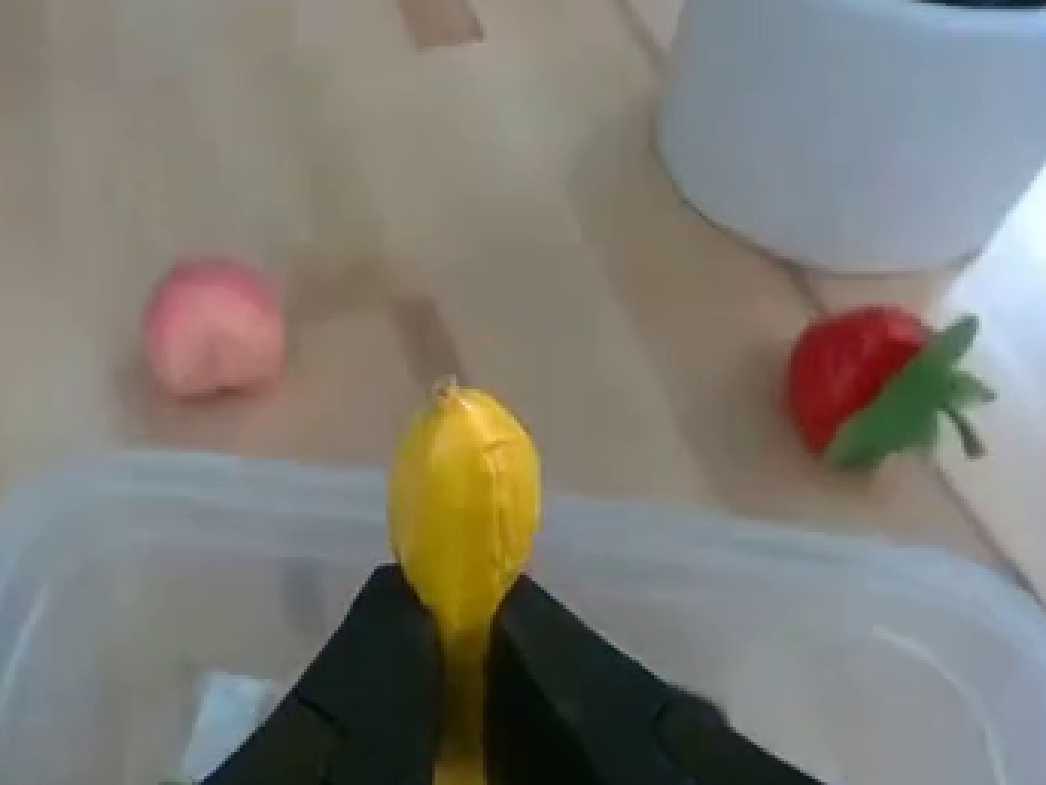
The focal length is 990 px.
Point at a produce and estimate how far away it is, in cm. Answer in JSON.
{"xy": [877, 381], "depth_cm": 20.9}
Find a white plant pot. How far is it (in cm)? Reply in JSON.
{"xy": [868, 114], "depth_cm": 21.9}
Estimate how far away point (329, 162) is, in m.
0.282
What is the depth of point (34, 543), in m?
0.161
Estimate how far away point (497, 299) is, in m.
0.254
